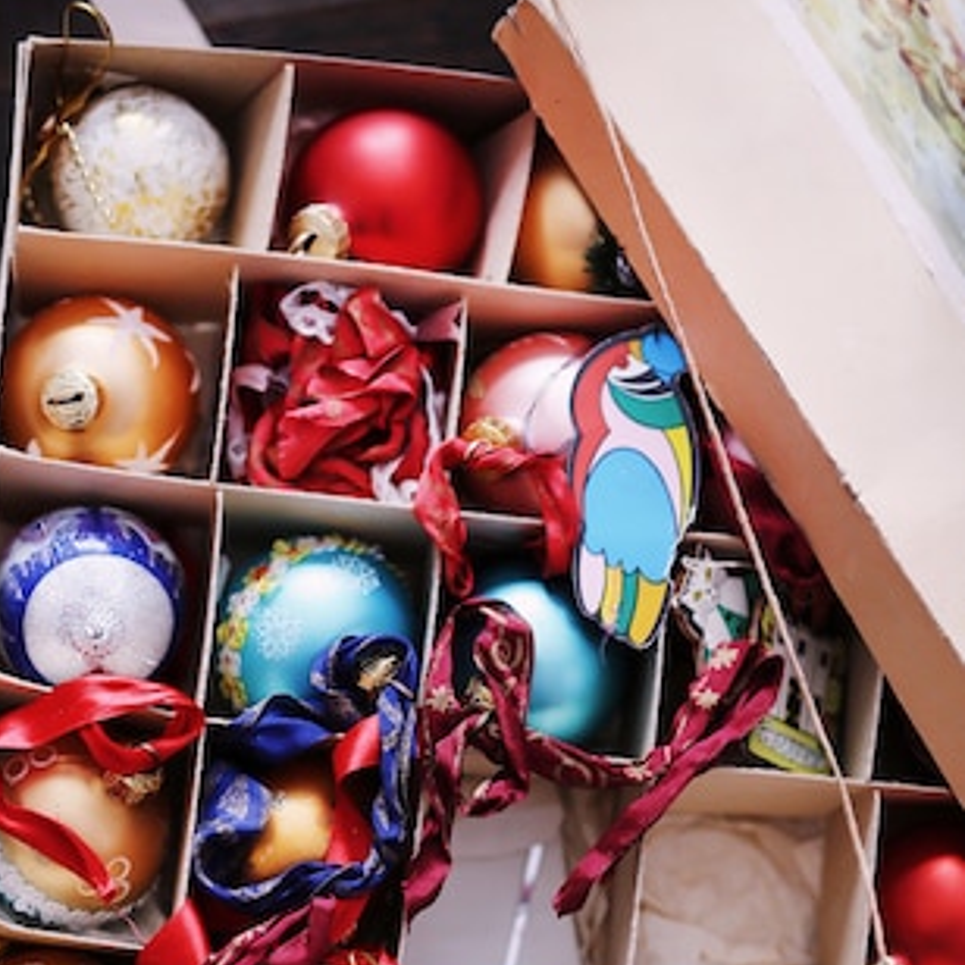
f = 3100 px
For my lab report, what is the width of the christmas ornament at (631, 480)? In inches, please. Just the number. 1.7
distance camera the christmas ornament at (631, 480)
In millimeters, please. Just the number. 1076
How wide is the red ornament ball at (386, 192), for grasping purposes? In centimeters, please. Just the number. 7.0
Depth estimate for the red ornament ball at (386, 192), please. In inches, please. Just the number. 43.5
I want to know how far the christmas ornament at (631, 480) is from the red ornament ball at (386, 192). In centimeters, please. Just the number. 13.7
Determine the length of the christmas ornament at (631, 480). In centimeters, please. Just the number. 10.7
